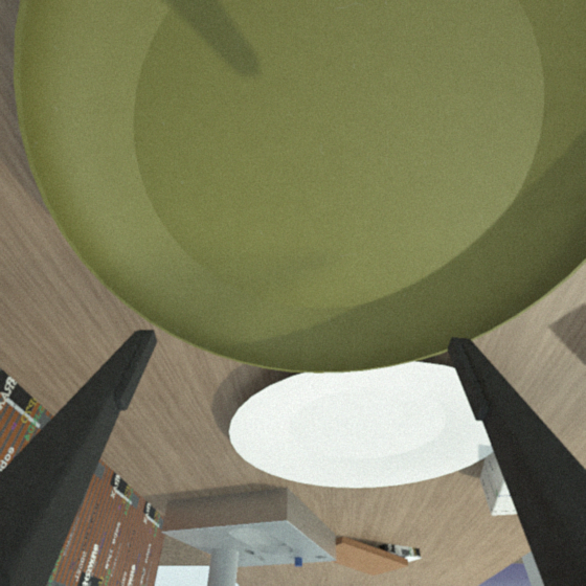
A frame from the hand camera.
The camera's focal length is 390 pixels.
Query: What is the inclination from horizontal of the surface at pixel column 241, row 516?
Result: ~90 deg.
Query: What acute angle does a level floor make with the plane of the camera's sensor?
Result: ~45 deg.
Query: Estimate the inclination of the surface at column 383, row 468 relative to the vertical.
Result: ~75 deg.
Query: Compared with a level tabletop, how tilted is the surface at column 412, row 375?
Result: ~9 deg.
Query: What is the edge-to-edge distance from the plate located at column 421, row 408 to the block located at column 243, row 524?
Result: ~0.061 m.
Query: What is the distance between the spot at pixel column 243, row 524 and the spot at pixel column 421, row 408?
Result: ~0.266 m.
